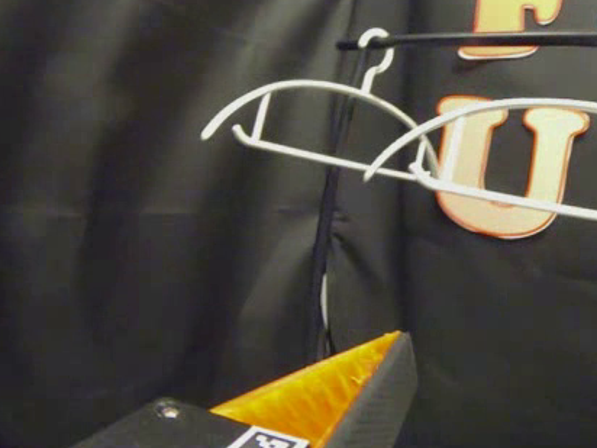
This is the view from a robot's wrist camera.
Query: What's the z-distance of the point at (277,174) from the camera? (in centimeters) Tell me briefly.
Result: 106.9 cm or so.
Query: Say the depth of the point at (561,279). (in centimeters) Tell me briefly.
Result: Somewhere near 74.3 cm.
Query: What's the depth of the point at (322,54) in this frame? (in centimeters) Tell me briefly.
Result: Approximately 102.5 cm.
